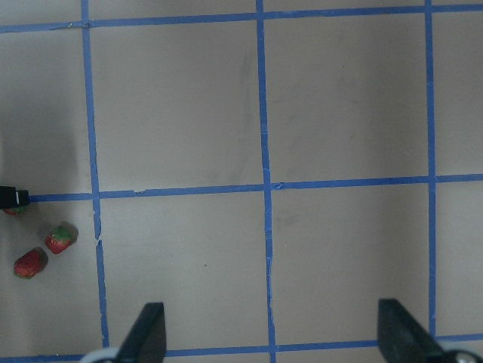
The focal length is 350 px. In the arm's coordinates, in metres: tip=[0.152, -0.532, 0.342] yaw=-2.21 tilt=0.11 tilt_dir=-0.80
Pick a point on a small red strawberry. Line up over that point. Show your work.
Small red strawberry: at (59, 238)
Where the gripper would land: (249, 223)
Gap right in the image ≈ -0.259 m
Gap up in the image ≈ -0.012 m
Image right, in the arm's axes = (cos(yaw), sin(yaw)) = (cos(-2.21), sin(-2.21)) = (-0.597, -0.803)
Image up, in the arm's axes = (-sin(yaw), cos(yaw)) = (0.803, -0.597)
Move = gap right × image right + gap up × image up = -0.259 × (-0.597, -0.803) + (-0.012) × (0.803, -0.597) = (0.145, 0.215) m
Target = tip + move = (0.152, -0.532) + (0.145, 0.215) = (0.297, -0.317) m
Distance to move = √(0.145² + 0.215²) = 0.259 m
Lined up before the move (within 0.02 m)? 0.259 ≥ 0.02, so no
